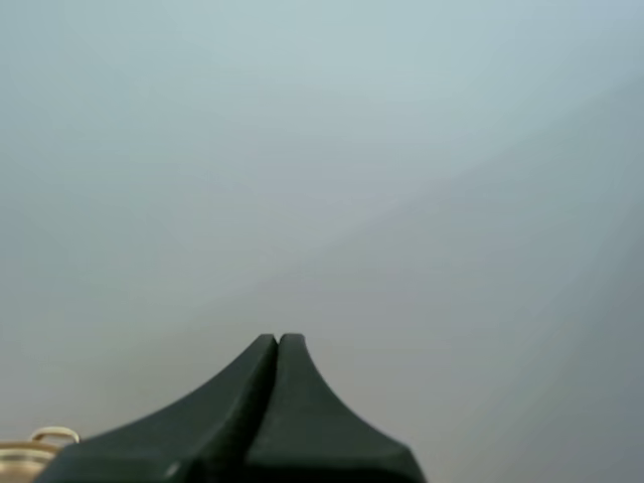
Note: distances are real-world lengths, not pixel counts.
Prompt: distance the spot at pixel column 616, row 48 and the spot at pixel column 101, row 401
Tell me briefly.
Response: Approximately 72.8 cm.

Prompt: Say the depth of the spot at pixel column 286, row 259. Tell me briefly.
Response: Roughly 46.0 cm from the viewpoint.

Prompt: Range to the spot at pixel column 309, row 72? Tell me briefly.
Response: The depth is 44.1 cm.

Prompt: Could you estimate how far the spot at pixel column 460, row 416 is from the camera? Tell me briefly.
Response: I'd estimate 46.7 cm.

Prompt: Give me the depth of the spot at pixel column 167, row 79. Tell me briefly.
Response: I'd say 44.6 cm.

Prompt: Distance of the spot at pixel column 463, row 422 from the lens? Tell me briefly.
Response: Its depth is about 46.7 cm.

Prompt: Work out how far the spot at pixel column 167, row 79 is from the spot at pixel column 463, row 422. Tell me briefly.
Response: Around 53.4 cm, point to point.

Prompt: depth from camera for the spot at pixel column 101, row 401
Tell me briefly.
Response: Around 47.9 cm.

